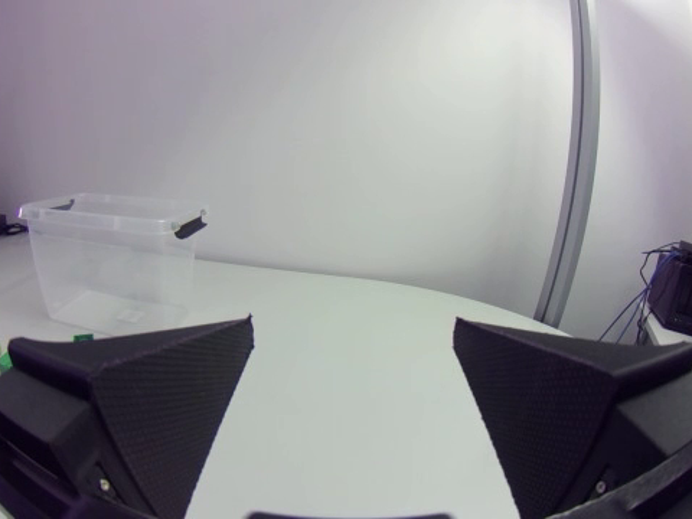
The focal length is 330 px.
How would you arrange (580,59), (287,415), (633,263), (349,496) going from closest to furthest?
1. (349,496)
2. (287,415)
3. (580,59)
4. (633,263)

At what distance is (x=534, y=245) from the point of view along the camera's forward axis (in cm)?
85.2

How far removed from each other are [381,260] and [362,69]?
476 millimetres

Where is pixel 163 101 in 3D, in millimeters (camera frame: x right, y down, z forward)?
(-465, -390, 665)

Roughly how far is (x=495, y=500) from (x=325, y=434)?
18.1cm

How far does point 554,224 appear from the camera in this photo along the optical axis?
2.747 feet

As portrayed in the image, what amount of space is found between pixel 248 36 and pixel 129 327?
0.685 m

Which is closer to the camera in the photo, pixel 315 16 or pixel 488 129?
pixel 315 16

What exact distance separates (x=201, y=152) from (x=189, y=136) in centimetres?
5.3

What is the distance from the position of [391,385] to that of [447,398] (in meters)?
0.074

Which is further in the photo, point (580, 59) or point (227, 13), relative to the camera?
point (227, 13)

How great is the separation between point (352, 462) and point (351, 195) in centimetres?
61.5

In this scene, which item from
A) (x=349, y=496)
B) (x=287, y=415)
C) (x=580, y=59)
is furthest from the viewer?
(x=580, y=59)

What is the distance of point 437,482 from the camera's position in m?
0.243

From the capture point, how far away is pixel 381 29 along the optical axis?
0.657 meters

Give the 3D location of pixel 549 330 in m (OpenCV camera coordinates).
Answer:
(0.434, 0.159, 0.594)

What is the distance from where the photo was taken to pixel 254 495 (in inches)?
8.31

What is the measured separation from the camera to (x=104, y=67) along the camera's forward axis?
0.604 m

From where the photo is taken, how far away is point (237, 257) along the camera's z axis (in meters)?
0.798

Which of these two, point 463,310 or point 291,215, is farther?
point 291,215

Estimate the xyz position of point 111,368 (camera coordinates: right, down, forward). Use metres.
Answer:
(-0.039, 0.019, 0.042)

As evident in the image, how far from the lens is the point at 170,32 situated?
604mm

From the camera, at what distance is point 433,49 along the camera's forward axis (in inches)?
26.77
